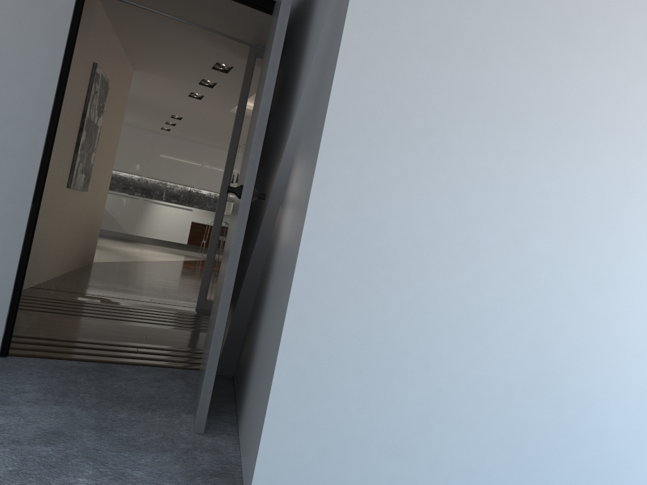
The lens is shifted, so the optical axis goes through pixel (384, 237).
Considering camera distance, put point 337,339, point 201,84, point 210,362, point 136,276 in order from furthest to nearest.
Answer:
point 201,84
point 136,276
point 210,362
point 337,339

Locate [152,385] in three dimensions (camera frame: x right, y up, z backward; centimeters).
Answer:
(-110, -71, -264)

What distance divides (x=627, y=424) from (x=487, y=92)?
4.34ft

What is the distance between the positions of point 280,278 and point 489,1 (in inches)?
46.4

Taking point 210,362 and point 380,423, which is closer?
point 380,423

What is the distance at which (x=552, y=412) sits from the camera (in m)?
1.97

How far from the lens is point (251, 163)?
2.19 metres

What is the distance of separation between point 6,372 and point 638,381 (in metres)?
2.63

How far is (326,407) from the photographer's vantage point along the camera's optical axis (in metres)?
1.71

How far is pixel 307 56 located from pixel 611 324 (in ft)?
5.09

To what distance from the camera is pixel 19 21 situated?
2.55m

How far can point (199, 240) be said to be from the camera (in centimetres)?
1286

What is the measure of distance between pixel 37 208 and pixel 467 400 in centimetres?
219

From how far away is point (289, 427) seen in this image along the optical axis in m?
1.68

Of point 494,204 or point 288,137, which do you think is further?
point 288,137

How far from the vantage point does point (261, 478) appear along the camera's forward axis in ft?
5.43

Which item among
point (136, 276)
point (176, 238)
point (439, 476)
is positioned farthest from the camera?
point (176, 238)

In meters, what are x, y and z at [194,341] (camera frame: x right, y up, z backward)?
(-1.28, -0.70, -3.75)

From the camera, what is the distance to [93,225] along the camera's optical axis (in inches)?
260

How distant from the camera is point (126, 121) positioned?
1174cm

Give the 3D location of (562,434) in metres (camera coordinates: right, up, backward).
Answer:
(0.63, -0.70, -1.98)

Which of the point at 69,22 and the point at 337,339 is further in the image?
the point at 69,22

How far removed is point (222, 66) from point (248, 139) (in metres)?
3.91
